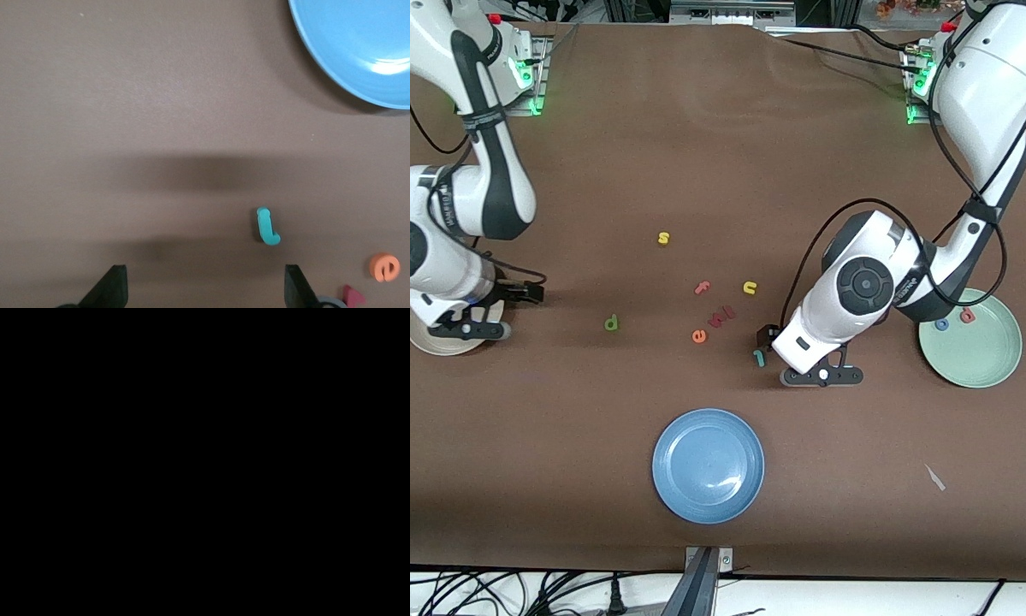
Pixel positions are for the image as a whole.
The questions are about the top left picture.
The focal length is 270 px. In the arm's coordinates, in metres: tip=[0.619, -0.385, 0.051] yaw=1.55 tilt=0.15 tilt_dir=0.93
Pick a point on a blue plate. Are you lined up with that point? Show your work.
Blue plate: pixel (366, 48)
Where the gripper would land: (202, 230)
Gap right in the picture ≈ 0.137 m
Gap up in the picture ≈ 0.146 m
Picture right, in the arm's axes = (cos(yaw), sin(yaw)) = (cos(1.55), sin(1.55)) = (0.021, 1.000)
Picture up, in the arm's axes = (-sin(yaw), cos(yaw)) = (-1.000, 0.021)
Move = gap right × picture right + gap up × picture up = 0.137 × (0.021, 1.000) + 0.146 × (-1.000, 0.021) = (-0.143, 0.140) m
New position = tip + move = (0.619, -0.385) + (-0.143, 0.140) = (0.476, -0.245) m
Length of the move = √((-0.143)² + 0.140²) = 0.200 m
Lined up (within 0.02 m)? 0.200 ≥ 0.02, so no
